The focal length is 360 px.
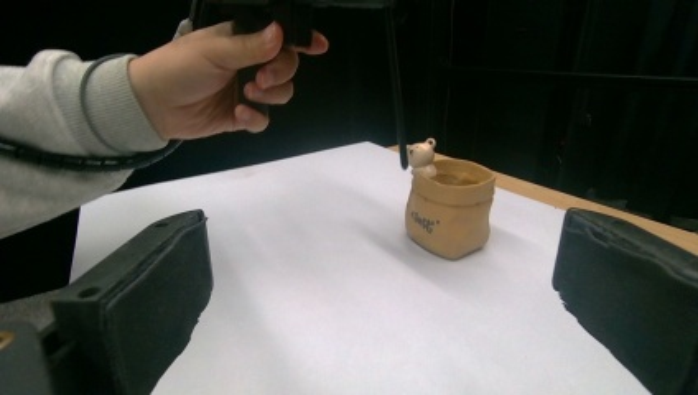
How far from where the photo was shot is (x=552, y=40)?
1336 mm

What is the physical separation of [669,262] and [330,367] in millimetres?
208

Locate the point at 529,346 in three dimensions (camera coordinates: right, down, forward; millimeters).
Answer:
(124, 102, 244)

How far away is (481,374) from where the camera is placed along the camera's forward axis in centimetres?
22.5

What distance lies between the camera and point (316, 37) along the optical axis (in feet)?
0.907

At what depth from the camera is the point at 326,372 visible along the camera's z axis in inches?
9.04

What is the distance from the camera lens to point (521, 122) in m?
1.470

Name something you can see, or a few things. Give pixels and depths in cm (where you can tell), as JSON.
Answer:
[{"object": "pot", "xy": [448, 208], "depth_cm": 32.1}, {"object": "brush stem", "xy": [395, 91]}]

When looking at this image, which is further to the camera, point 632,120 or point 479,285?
point 632,120

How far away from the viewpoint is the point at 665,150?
1650 mm

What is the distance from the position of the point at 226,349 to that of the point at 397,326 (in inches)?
4.85

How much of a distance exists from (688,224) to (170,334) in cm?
225.1

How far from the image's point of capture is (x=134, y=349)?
60mm

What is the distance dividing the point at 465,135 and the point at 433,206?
1346 millimetres

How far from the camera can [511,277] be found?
1.034 feet

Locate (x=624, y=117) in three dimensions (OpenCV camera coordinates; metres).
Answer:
(1.350, -0.389, 1.733)

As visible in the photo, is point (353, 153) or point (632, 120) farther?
point (632, 120)

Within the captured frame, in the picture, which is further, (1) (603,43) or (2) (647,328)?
(1) (603,43)
